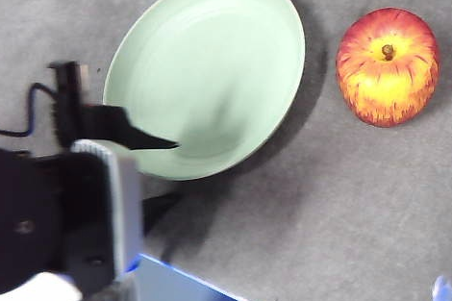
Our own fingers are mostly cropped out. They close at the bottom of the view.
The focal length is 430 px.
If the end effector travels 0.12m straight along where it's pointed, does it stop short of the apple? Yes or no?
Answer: Yes.
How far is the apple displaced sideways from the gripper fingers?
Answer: Right by 0.063m.
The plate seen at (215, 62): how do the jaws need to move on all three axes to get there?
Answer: Left by 0.069m; up by 0.049m; forward by 0.320m.
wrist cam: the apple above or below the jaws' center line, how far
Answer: Up by 0.054m.
